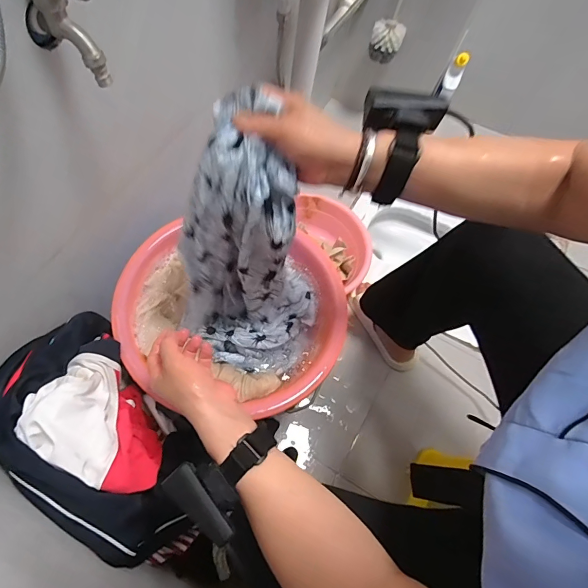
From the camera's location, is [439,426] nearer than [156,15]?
No

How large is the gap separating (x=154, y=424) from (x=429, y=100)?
0.493 m

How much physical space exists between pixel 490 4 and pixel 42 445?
55.02 inches

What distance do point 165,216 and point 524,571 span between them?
0.597 metres

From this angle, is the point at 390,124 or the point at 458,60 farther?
the point at 458,60

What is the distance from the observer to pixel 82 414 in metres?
0.430

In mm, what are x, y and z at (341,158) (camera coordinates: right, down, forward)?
(39, -120, 360)

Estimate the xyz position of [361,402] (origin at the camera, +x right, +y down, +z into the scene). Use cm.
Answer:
(13.9, 23.8, 85.8)

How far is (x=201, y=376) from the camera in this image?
36.4 centimetres

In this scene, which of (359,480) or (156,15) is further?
(359,480)

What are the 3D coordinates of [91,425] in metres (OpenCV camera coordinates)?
(-0.244, 0.157, 0.431)

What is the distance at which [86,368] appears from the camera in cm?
48.0

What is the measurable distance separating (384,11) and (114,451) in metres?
1.270

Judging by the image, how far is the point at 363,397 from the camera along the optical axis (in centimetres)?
86.3

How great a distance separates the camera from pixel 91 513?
404mm

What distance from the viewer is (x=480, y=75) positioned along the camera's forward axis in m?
1.272

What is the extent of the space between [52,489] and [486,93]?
1508 mm

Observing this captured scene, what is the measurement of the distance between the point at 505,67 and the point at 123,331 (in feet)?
4.303

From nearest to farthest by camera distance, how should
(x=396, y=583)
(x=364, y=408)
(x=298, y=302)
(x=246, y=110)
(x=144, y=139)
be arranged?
(x=396, y=583), (x=246, y=110), (x=144, y=139), (x=298, y=302), (x=364, y=408)

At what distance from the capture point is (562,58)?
3.944 feet

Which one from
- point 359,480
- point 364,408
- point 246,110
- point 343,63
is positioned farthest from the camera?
point 343,63

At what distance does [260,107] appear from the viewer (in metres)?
0.360

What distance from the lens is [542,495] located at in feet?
0.750
